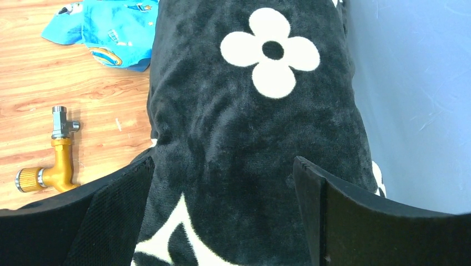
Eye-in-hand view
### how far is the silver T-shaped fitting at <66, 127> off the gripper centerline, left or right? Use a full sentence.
Relative to the jaws, the side-to-side position of the silver T-shaped fitting at <66, 127> is 27.6 cm to the left.

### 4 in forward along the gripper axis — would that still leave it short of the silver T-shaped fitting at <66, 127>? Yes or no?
Yes

